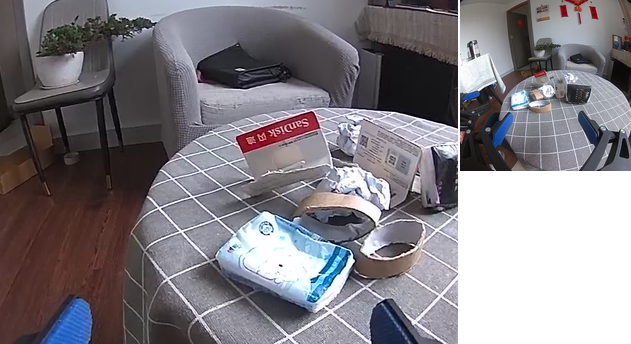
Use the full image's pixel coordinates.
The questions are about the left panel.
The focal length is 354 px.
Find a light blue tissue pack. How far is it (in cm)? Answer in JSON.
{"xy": [286, 260], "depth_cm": 21.5}
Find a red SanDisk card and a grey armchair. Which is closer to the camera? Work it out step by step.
Red SanDisk card: at (286, 150), depth ≈ 30.8 cm
Grey armchair: at (265, 98), depth ≈ 115.7 cm
Depths: 30.8 < 115.7
Closer to the camera: red SanDisk card
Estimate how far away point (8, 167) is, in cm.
152.6
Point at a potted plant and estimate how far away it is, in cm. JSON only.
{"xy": [65, 55], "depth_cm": 121.7}
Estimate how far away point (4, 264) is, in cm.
101.1
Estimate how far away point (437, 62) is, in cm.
142.7
